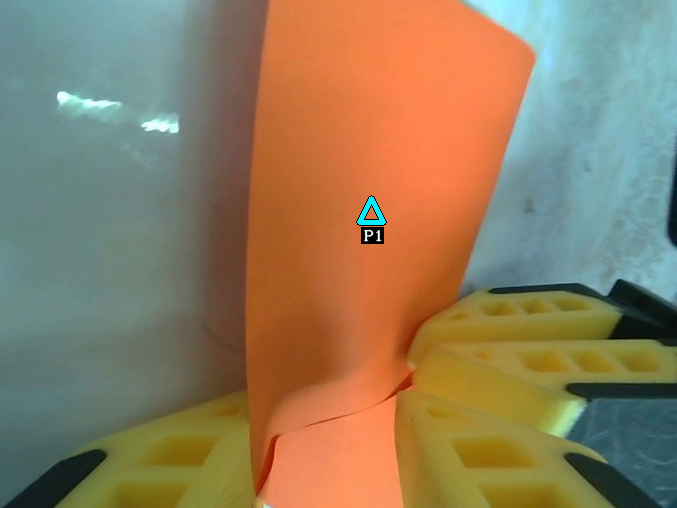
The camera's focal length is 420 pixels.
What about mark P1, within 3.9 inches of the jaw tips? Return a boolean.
True

